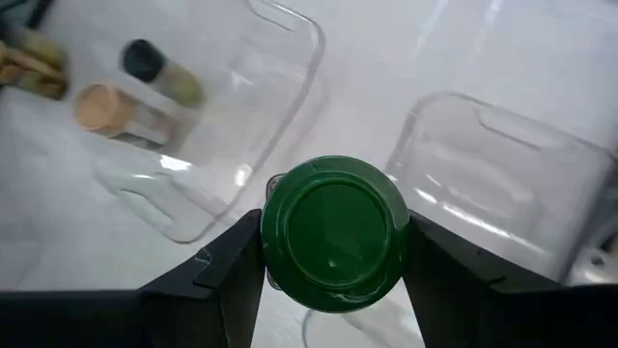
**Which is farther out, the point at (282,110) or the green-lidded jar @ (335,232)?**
the point at (282,110)

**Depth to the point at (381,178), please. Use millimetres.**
about 94mm

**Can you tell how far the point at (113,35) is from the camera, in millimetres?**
about 499mm

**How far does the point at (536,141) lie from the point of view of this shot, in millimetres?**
about 342mm

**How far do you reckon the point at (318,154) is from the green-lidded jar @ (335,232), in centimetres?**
about 30.4cm

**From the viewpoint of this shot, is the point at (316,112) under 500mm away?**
yes

